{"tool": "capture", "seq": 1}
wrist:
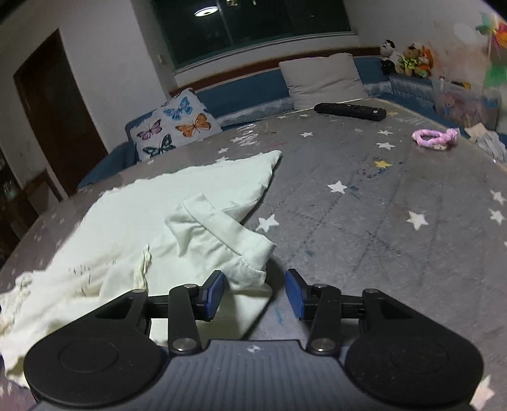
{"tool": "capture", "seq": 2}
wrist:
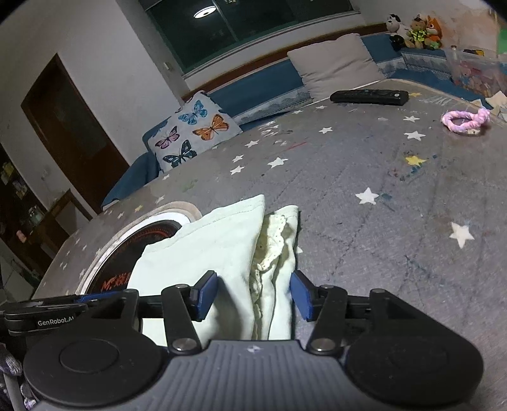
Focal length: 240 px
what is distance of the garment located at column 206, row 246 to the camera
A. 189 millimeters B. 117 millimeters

A

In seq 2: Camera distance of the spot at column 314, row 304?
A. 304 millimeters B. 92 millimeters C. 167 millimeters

B

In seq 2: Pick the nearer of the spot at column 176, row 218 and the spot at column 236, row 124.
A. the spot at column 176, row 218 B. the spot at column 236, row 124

A

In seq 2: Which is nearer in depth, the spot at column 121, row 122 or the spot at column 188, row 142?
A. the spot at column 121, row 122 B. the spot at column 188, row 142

B

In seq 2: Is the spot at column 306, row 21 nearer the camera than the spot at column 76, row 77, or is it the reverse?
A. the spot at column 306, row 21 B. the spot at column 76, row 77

B

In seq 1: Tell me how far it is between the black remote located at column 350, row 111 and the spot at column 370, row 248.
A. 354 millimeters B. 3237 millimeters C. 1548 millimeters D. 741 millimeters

A

